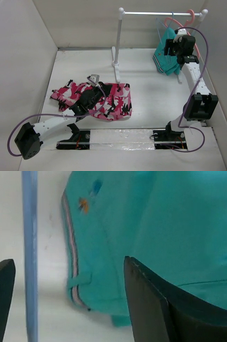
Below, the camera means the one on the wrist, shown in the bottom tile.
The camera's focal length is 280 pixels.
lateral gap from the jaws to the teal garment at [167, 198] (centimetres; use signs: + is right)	+8
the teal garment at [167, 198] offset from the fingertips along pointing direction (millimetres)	76
